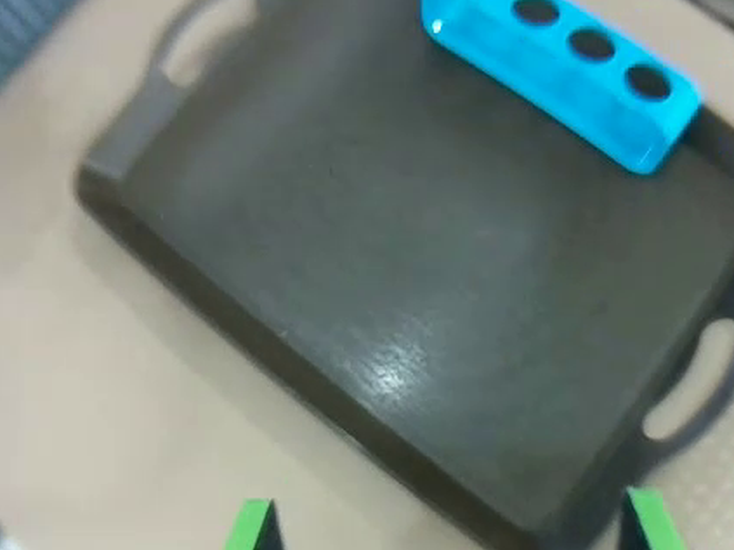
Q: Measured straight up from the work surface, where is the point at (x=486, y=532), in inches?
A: 0.9 in
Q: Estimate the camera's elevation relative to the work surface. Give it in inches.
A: 14.0 in
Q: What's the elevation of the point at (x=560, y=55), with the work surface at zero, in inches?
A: 2.4 in
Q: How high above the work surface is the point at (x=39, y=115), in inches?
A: 0.0 in
